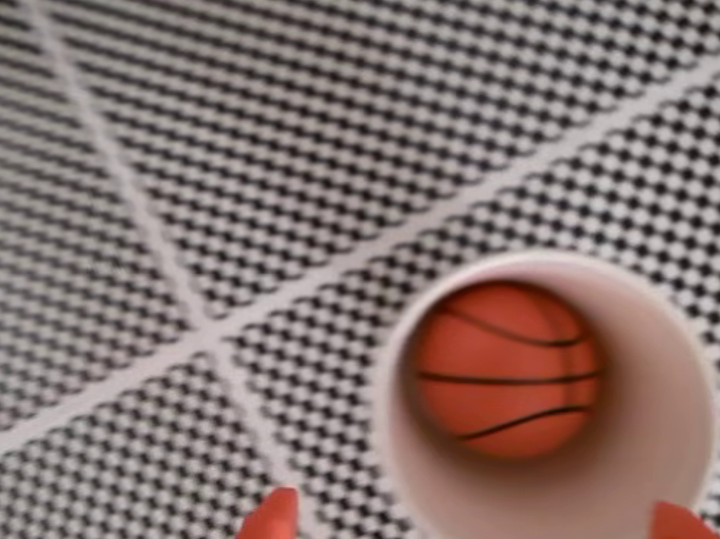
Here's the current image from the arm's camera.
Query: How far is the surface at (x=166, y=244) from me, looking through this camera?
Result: approx. 233 millimeters
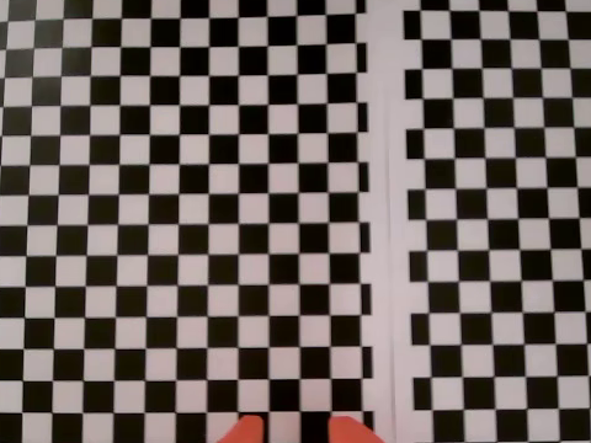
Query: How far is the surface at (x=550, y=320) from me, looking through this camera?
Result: approx. 99 millimeters
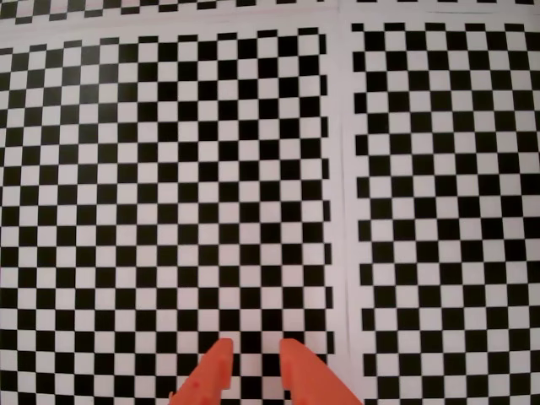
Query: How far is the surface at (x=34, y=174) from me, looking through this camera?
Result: approx. 103 millimeters
